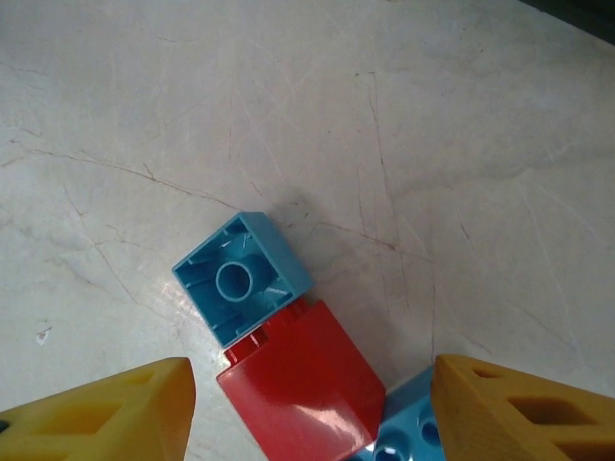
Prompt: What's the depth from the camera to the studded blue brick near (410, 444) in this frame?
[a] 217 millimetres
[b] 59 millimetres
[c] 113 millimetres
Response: c

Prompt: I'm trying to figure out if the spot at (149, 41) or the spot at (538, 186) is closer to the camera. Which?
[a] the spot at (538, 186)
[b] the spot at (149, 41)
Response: a

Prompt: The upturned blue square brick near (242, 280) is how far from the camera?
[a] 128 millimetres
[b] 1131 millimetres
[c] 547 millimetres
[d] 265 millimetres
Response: a

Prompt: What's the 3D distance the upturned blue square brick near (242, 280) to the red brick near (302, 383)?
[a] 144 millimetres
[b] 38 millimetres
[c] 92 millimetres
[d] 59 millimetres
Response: b

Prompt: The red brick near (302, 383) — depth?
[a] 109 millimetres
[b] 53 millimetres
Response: a

